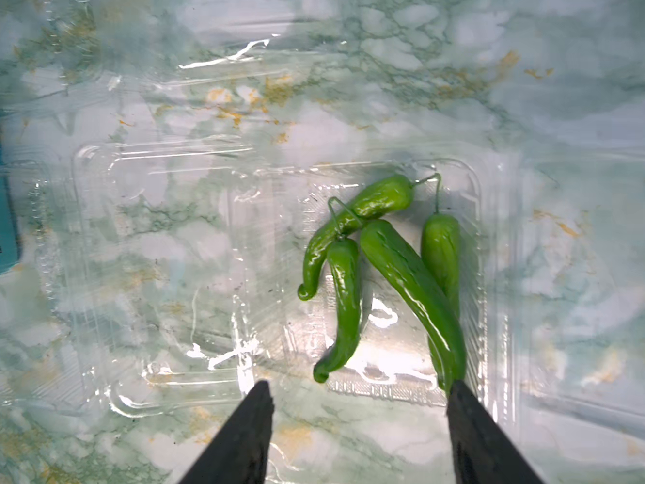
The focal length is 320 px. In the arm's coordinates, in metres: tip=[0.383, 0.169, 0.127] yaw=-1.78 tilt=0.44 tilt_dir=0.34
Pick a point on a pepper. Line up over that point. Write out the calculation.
Pepper: pixel (388, 251)
Spot straight below the gripper: (392, 285)
Gap right in the picture ≈ 0.001 m
Gap up in the picture ≈ 0.027 m
Picture right, in the arm's axes = (cos(yaw), sin(yaw)) = (cos(-1.78), sin(-1.78)) = (-0.208, -0.978)
Picture up, in the arm's axes = (-sin(yaw), cos(yaw)) = (0.978, -0.208)
Move = gap right × picture right + gap up × picture up = 0.001 × (-0.208, -0.978) + 0.027 × (0.978, -0.208) = (0.026, -0.007) m
Goal = tip + move = (0.383, 0.169) + (0.026, -0.007) = (0.409, 0.162) m
Length of the move = √(0.026² + (-0.007)²) = 0.027 m
Lined up already (within 0.02 m)? 0.027 ≥ 0.02, so no
